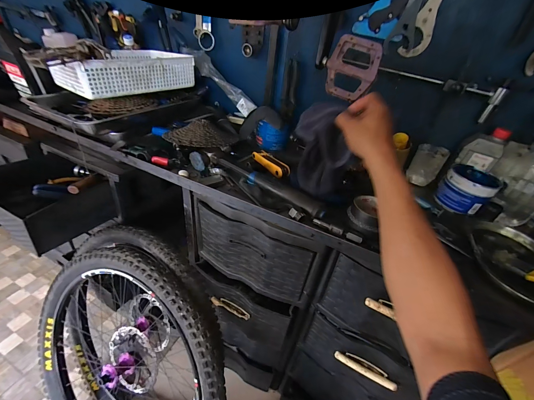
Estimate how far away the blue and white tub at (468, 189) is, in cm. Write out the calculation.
Opposite edges: (479, 170), (450, 211)
Physical size ≈ 12.6 cm
Size in pixels = sqrt((479 - 450)^2 + (211 - 170)^2) = 50 px
Focal length ≈ 250 px
Distance from the camera = focal length * physical size / size in pixels = 250 * 12.6 / 50 = 63.0 cm
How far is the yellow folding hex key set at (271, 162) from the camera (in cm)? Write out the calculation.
Opposite edges: (252, 152), (288, 175)
Physical size ≈ 11.3 cm
Size in pixels = sqrt((288 - 252)^2 + (175 - 152)^2) = 43 px
Distance from the camera = focal length * physical size / size in pixels = 250 * 11.3 / 43 = 65.7 cm
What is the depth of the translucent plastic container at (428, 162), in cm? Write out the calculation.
Opposite edges: (436, 146), (416, 185)
Physical size ≈ 12.1 cm
Size in pixels = sqrt((436 - 416)^2 + (185 - 146)^2) = 44 px
Distance from the camera = focal length * physical size / size in pixels = 250 * 12.1 / 44 = 68.8 cm
